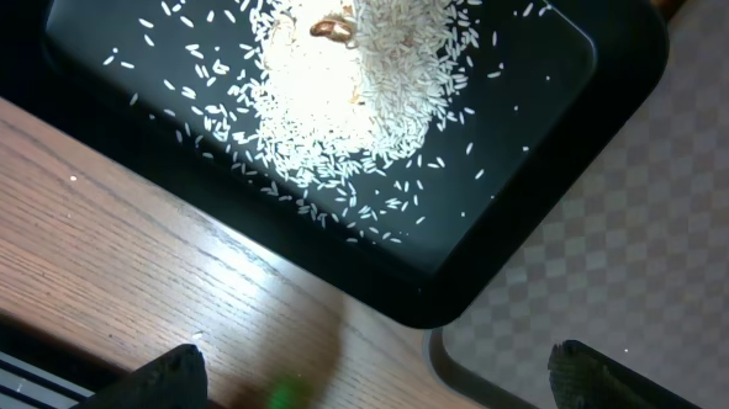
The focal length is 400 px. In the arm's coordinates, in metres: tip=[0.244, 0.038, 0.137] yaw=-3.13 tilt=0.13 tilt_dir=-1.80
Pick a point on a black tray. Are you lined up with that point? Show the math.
Black tray: at (592, 44)
Going straight down, the gripper lands at: (367, 198)
Offset right in the image ≈ 0.116 m
Offset up in the image ≈ 0.084 m
Image right, in the arm's axes = (cos(yaw), sin(yaw)) = (cos(-3.13), sin(-3.13)) = (-1.000, -0.012)
Image up, in the arm's axes = (-sin(yaw), cos(yaw)) = (0.012, -1.000)
Move = offset right × image right + offset up × image up = 0.116 × (-1.000, -0.012) + 0.084 × (0.012, -1.000) = (-0.115, -0.085) m
New position = tip + move = (0.244, 0.038) + (-0.115, -0.085) = (0.129, -0.047) m
Length of the move = √((-0.115)² + (-0.085)²) = 0.143 m
Lined up (within 0.02 m)? 0.143 ≥ 0.02, so no
